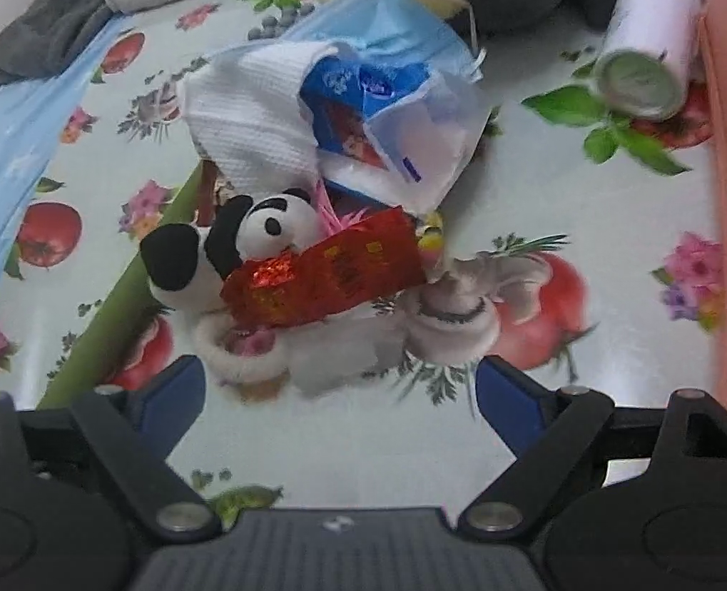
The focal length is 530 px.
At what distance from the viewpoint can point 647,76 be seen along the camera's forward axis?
0.25 metres

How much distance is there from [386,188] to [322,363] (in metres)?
0.10

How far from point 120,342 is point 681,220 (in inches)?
13.92

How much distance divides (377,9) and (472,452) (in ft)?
0.83

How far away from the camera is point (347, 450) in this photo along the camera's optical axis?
263mm

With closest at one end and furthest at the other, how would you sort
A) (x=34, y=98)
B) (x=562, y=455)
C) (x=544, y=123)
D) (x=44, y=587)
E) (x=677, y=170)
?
(x=44, y=587) < (x=562, y=455) < (x=677, y=170) < (x=544, y=123) < (x=34, y=98)

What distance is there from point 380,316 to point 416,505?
10.2cm

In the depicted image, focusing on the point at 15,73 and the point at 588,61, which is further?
the point at 15,73

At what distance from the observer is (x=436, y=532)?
57mm

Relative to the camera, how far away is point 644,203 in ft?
0.86

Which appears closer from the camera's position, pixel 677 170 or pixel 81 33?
pixel 677 170

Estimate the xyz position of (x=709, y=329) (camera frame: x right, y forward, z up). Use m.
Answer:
(0.170, 0.220, -0.021)

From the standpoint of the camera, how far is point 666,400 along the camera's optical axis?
0.21 metres

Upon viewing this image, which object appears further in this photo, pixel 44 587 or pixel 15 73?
pixel 15 73

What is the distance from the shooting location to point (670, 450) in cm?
6.9

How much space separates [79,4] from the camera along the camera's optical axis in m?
0.66

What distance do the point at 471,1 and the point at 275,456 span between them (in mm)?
280

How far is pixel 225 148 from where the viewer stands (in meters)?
0.30

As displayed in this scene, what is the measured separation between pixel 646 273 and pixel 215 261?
22.9 centimetres

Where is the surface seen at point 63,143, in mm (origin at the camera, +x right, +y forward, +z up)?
(-300, 453, 146)

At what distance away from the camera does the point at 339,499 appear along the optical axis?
0.25 metres

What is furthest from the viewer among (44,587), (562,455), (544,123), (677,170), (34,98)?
(34,98)

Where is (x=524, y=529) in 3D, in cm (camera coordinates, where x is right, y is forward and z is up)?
(1.9, 5.7, -2.8)
